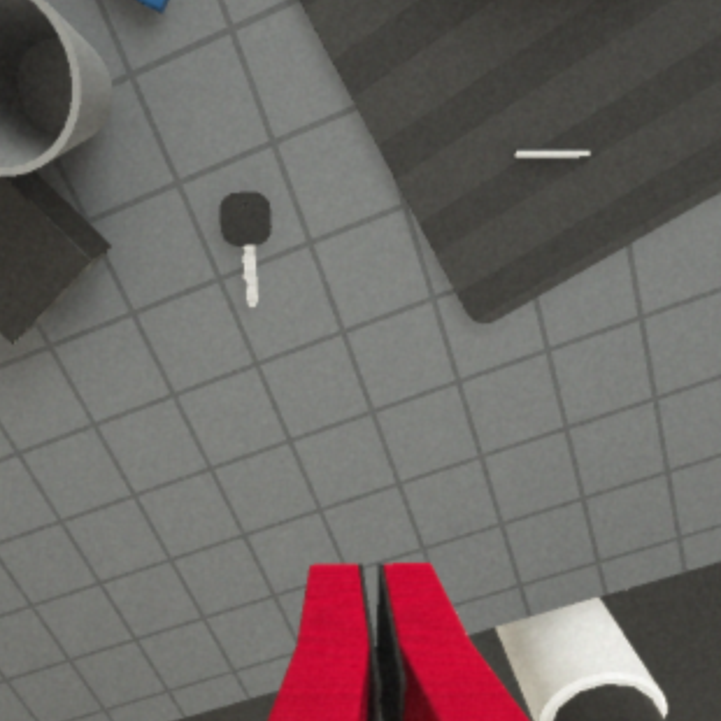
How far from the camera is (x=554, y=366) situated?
396 millimetres

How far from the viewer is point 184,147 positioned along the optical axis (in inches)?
13.20

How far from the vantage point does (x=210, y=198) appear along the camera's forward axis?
1.130 feet

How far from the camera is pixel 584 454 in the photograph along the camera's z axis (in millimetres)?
417

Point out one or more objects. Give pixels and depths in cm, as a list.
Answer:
- key (247, 231): 34.9 cm

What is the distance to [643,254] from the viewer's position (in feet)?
1.246

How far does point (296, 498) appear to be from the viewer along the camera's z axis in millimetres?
408

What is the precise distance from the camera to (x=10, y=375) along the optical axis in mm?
362

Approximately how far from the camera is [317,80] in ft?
1.093
